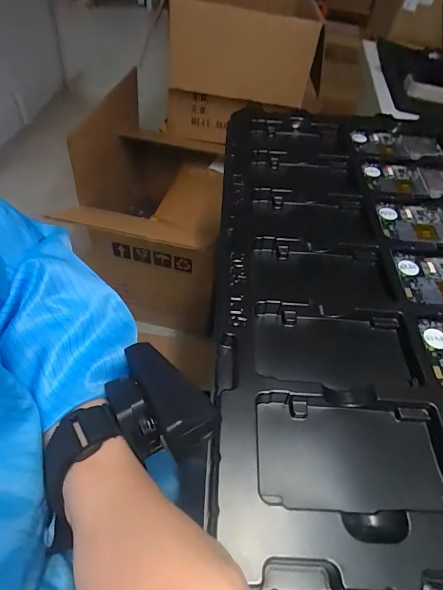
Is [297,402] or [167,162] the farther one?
[167,162]

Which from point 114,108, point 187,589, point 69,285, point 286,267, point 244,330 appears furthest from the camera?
point 114,108

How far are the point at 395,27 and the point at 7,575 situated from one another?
4.906 feet

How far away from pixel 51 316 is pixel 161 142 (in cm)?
95.1

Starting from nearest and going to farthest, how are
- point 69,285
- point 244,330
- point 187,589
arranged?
point 187,589
point 69,285
point 244,330

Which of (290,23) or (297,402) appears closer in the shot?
(297,402)

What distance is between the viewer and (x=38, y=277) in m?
0.240

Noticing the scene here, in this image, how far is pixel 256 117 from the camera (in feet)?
1.781

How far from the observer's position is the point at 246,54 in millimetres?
1123

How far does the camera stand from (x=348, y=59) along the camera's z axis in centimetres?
146.6

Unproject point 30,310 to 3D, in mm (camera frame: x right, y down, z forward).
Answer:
(-122, 10, 231)

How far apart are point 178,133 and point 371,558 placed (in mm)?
1160

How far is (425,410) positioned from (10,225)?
32.5 cm

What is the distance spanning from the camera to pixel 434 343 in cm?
30.7

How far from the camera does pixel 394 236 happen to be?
386 mm

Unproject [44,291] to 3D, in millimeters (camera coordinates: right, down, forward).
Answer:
(-115, -2, 237)

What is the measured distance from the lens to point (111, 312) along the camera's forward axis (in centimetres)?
25.9

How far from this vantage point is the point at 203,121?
3.521 feet

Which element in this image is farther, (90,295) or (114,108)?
(114,108)

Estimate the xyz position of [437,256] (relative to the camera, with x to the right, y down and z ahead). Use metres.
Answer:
(0.225, -0.040, 0.374)

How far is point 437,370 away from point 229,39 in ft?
3.504

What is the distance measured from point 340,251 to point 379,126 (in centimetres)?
27.9

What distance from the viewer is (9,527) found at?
15.4 centimetres
